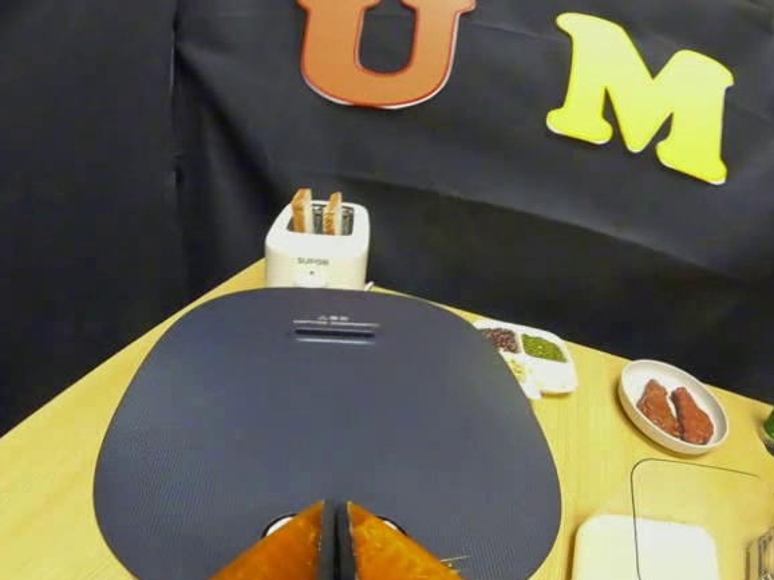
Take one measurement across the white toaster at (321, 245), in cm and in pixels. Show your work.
Physical size ≈ 11.4 cm
Opposite edges: (265, 245), (368, 245)
Apparent size = 368 - 265 = 103 px
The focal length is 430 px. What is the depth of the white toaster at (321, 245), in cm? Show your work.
Depth = focal length * physical size / apparent size = 430 * 11.4 / 103 = 47.6 cm
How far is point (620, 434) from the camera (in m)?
0.427
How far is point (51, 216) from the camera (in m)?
0.592
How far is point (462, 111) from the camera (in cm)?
56.6
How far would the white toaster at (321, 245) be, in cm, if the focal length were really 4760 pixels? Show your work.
Depth = focal length * physical size / apparent size = 4760 * 11.4 / 103 = 526.8 cm
